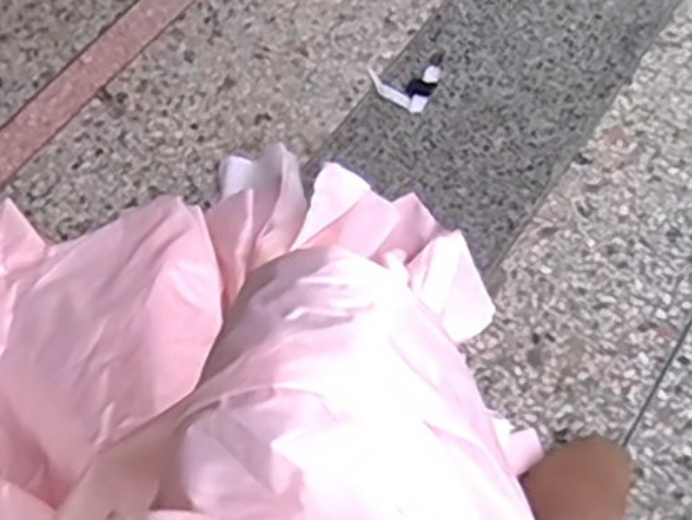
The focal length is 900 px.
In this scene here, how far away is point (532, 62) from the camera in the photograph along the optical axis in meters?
1.109

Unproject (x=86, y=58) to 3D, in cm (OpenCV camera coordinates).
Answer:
(-33.5, -25.9, 116.9)

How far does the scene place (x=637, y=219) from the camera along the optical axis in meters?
0.989

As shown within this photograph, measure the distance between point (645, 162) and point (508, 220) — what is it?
17.7 centimetres

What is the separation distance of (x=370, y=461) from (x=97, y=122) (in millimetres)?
792

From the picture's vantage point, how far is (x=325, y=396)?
0.454 metres

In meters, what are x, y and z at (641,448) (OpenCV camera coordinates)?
(0.284, 0.181, 0.863)

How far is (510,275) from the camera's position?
96.9 centimetres

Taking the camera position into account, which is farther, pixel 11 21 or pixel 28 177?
pixel 11 21

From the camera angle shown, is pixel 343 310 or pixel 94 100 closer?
pixel 343 310

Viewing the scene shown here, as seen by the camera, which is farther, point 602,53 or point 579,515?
point 602,53

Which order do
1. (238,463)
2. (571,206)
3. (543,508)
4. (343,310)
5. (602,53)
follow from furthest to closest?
(602,53), (571,206), (543,508), (343,310), (238,463)

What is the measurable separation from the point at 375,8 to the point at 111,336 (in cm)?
57.8

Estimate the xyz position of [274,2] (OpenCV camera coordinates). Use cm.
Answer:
(-9.5, -34.0, 119.4)

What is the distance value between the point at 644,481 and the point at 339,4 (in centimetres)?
70.2

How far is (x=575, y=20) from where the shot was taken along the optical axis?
1139mm

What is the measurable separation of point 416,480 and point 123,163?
739 mm

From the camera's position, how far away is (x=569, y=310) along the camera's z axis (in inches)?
37.18

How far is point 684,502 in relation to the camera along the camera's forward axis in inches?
32.89

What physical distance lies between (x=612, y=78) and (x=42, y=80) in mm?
713

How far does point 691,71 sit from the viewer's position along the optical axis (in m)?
1.085

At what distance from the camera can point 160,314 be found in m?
0.842

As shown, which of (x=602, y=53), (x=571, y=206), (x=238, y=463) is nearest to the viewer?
(x=238, y=463)
